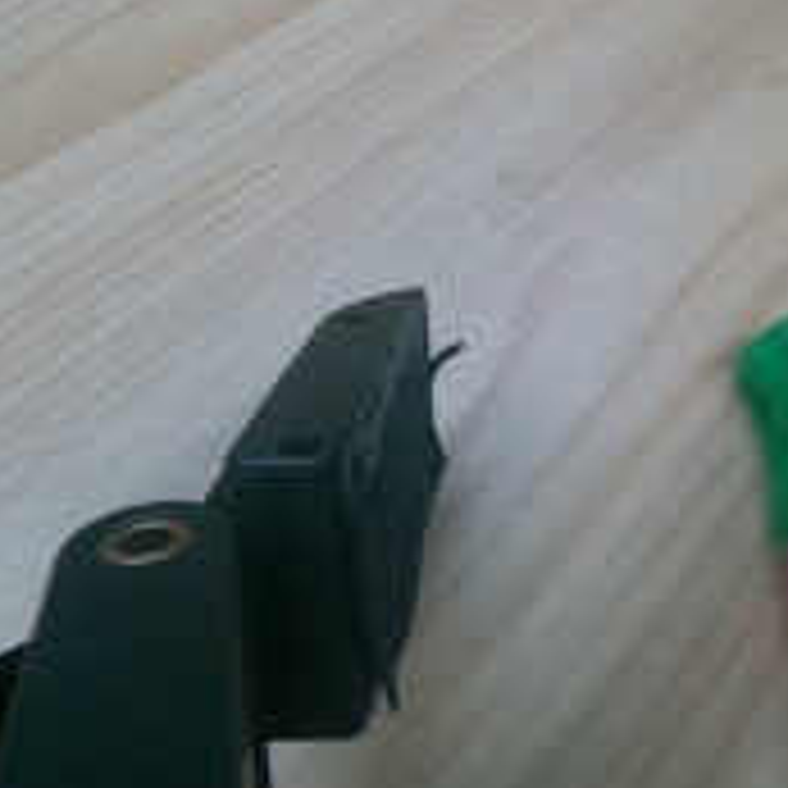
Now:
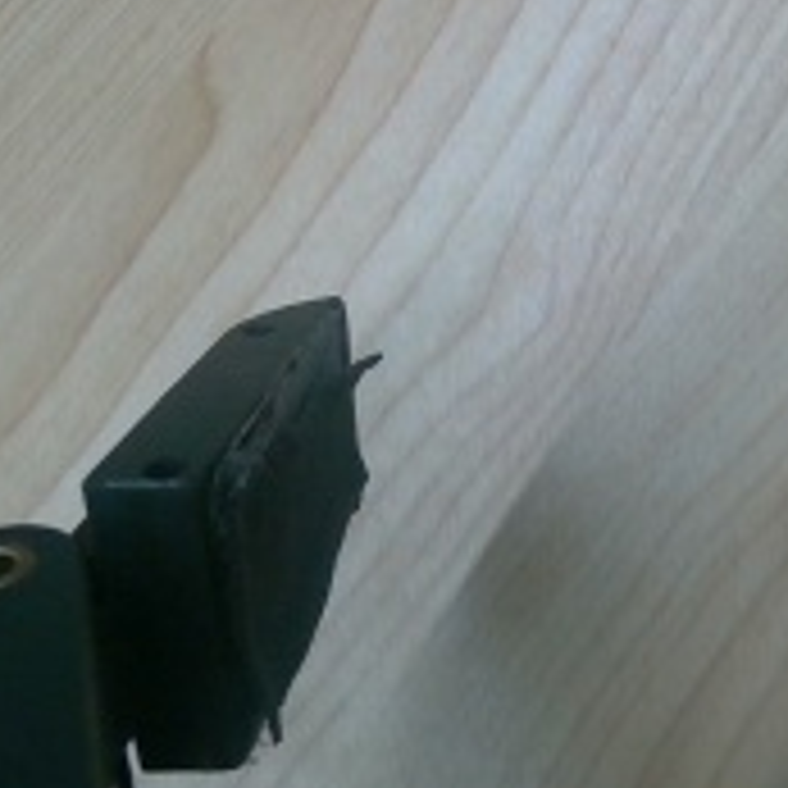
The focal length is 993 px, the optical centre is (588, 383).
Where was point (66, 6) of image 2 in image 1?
out of view
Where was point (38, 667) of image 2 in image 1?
on the gripper
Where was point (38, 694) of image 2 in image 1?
on the gripper
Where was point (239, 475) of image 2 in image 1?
on the gripper
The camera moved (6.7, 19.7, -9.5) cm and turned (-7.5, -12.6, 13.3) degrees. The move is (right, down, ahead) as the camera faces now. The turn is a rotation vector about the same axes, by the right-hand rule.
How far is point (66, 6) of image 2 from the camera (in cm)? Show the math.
Match in image 1: out of view, so can't triangulate
Depth ≈ 16.4 cm
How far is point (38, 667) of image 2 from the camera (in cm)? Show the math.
Match in image 1: it moves with the camera, so can't triangulate
Depth ≈ 6.1 cm
